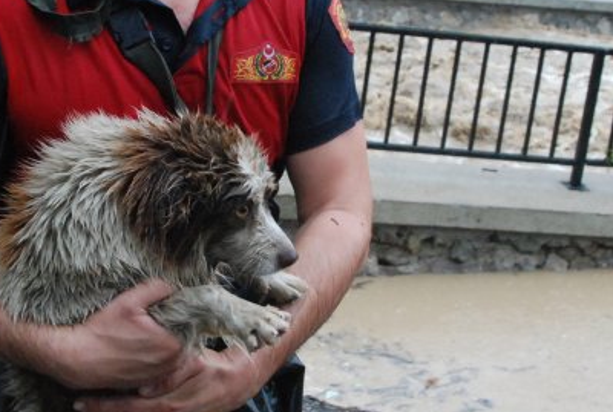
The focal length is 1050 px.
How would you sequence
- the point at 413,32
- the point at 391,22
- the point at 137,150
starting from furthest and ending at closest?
the point at 391,22
the point at 413,32
the point at 137,150

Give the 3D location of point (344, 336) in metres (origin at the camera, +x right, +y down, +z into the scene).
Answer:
(0.24, 0.83, 6.88)

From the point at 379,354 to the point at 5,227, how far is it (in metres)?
4.91

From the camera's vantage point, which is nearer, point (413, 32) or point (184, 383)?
point (184, 383)

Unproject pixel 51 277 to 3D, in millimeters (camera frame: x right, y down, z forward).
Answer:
(-468, 131, 1937)

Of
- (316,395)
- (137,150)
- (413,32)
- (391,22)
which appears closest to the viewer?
(137,150)

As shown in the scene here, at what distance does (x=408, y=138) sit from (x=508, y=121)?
128 centimetres

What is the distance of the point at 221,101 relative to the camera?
2.07 meters

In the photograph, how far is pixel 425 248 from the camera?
773 centimetres

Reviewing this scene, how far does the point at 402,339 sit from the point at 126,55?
516cm

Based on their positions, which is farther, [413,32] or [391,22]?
[391,22]

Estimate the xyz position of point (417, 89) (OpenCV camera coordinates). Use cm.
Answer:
(130, -137, 1227)

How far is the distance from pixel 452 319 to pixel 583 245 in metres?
1.32

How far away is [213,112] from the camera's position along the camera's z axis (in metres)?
2.07

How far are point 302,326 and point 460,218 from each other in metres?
5.59

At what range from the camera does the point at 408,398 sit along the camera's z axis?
6.17 meters

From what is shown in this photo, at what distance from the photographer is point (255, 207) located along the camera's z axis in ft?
6.61

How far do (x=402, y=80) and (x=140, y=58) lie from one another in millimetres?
10601

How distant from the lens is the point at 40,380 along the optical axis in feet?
6.79

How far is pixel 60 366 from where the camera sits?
6.06 ft

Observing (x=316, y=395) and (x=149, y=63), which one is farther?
(x=316, y=395)

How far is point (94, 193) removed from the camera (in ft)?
6.22

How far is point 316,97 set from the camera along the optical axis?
2.16 meters
